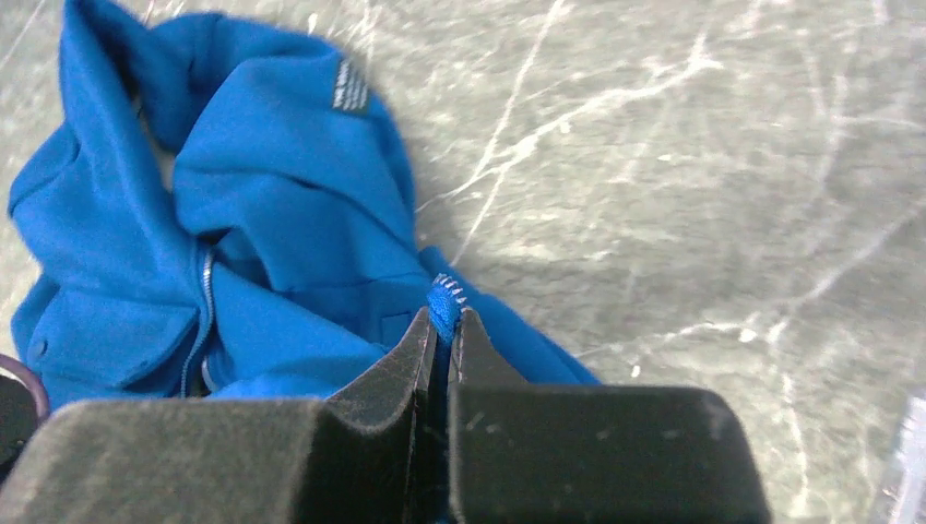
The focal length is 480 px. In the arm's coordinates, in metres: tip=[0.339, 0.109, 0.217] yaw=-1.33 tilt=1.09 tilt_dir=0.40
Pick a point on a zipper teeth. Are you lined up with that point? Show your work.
Zipper teeth: pixel (210, 255)
Spot straight below the gripper: (547, 339)
Offset right in the picture ≈ -0.220 m
Offset up in the picture ≈ 0.055 m
Picture right, in the arm's axes = (cos(yaw), sin(yaw)) = (cos(-1.33), sin(-1.33)) = (0.238, -0.971)
Picture up, in the arm's axes = (-sin(yaw), cos(yaw)) = (0.971, 0.238)
Move = offset right · picture right + offset up · picture up = -0.220 · (0.238, -0.971) + 0.055 · (0.971, 0.238) = (0.001, 0.227) m
Target = tip + move = (0.339, 0.109) + (0.001, 0.227) = (0.340, 0.336) m
Length of the move = √(0.001² + 0.227²) = 0.227 m
Lined up (within 0.02 m)? 0.227 ≥ 0.02, so no
